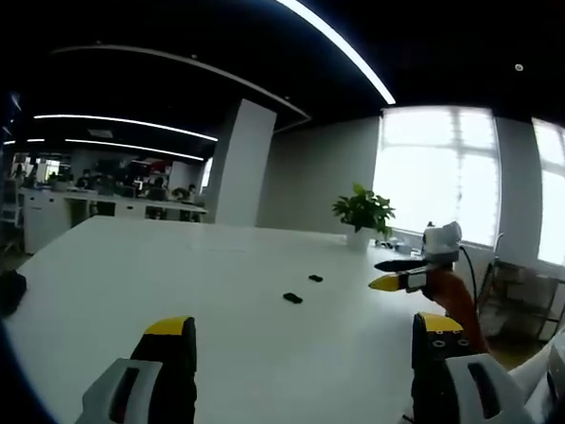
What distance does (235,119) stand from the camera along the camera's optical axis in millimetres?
2794

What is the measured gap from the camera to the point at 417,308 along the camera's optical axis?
0.295m

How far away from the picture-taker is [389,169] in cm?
240.4

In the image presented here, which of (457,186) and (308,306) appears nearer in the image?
(308,306)

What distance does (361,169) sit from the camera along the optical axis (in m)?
2.687

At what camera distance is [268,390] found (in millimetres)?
109

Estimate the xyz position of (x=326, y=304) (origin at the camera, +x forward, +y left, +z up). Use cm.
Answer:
(30.6, -7.2, -15.5)

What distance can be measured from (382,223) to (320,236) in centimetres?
46.1

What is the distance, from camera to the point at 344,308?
29.5cm

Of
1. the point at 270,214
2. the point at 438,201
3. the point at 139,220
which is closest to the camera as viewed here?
the point at 139,220

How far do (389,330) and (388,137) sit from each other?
2889 mm

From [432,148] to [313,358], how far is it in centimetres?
274.4

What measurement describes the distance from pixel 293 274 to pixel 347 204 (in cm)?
80.8

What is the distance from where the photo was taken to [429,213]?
192.0cm

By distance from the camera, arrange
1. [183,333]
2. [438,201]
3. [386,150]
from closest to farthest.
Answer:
[183,333]
[438,201]
[386,150]

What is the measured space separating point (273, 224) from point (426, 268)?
376.8cm

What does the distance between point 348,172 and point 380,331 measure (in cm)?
287.6

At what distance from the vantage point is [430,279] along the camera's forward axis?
0.830 ft

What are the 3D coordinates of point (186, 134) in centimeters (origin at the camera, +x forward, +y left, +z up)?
(465.3, 257.5, 208.4)

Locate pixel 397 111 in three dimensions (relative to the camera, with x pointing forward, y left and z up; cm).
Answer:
(230.1, -163.5, 151.7)

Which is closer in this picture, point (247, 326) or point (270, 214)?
point (247, 326)

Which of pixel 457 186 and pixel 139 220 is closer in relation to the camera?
pixel 139 220

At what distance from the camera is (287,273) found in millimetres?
448
